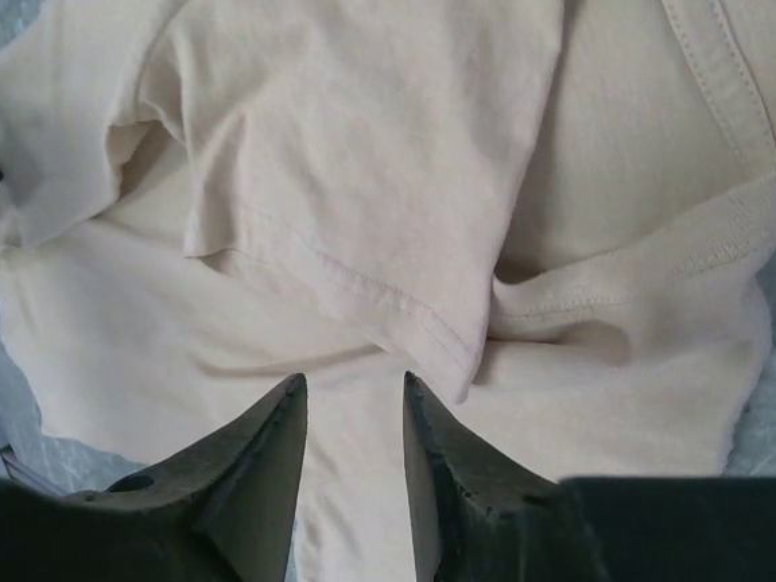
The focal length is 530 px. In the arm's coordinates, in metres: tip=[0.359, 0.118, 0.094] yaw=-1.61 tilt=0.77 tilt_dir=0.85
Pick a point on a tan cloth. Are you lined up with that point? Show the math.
Tan cloth: at (625, 349)
Going straight down, the gripper lands at: (480, 303)
Offset right in the picture ≈ 0.053 m
Offset up in the picture ≈ -0.005 m
Picture right, in the arm's axes = (cos(yaw), sin(yaw)) = (cos(-1.61), sin(-1.61)) = (-0.039, -0.999)
Picture up, in the arm's axes = (-sin(yaw), cos(yaw)) = (0.999, -0.039)
Move = offset right × picture right + offset up × picture up = 0.053 × (-0.039, -0.999) + (-0.005) × (0.999, -0.039) = (-0.007, -0.053) m
Goal = tip + move = (0.359, 0.118) + (-0.007, -0.053) = (0.352, 0.065) m
Length of the move = √((-0.007)² + (-0.053)²) = 0.053 m
Lined up (within 0.02 m)? 0.053 ≥ 0.02, so no
